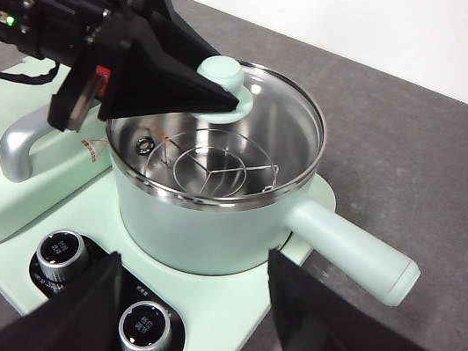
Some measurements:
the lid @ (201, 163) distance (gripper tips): 0.214 m
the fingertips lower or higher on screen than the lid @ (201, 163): lower
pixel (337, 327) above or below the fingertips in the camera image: below
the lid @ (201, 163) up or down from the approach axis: down
